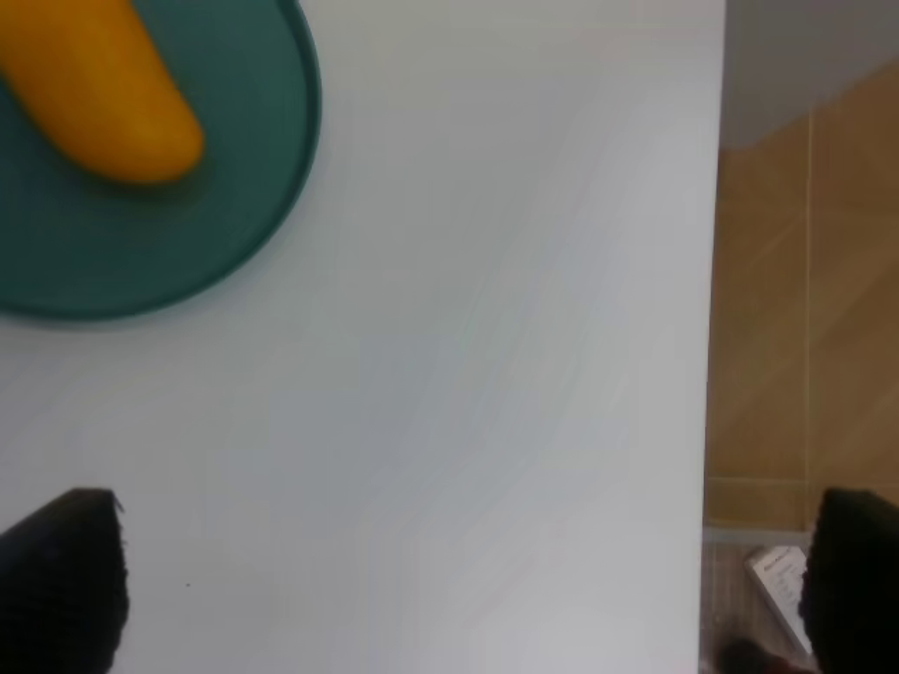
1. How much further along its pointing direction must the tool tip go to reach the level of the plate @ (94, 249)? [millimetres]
The plate @ (94, 249): 310 millimetres.
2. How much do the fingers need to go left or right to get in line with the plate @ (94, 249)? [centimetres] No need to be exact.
17 centimetres left, more or less.
